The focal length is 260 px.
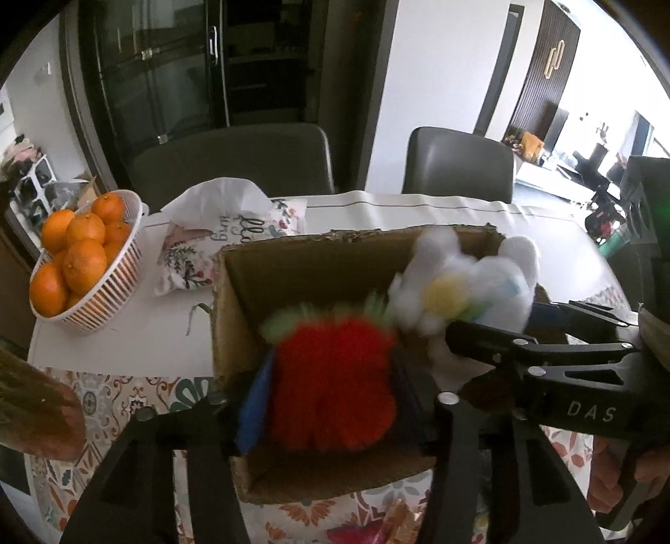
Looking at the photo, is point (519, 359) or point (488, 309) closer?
point (519, 359)

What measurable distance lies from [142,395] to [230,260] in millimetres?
221

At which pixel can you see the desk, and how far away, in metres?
[418,213], 0.433 metres

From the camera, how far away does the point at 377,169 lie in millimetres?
1313

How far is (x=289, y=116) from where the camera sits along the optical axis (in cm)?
120.9

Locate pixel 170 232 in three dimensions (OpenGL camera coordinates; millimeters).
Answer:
(-235, 76, -315)

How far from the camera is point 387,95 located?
94.6 cm

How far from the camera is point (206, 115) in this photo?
962mm

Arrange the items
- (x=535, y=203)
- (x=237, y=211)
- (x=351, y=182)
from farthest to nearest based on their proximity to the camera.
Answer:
(x=535, y=203), (x=351, y=182), (x=237, y=211)

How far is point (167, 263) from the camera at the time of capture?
0.885 ft

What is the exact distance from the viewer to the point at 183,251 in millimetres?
273

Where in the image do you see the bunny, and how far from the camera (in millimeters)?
[469, 284], 131 millimeters

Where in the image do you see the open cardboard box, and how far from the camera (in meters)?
[259, 272], 0.178 meters

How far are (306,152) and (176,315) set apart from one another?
12.73 inches

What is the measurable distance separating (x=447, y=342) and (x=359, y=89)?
140.2 centimetres

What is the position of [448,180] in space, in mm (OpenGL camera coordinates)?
(261, 234, -504)

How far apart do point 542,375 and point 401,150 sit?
4.672 ft

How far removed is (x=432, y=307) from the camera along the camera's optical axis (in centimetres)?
13.9

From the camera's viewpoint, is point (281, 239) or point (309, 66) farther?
point (309, 66)

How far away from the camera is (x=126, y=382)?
223 mm
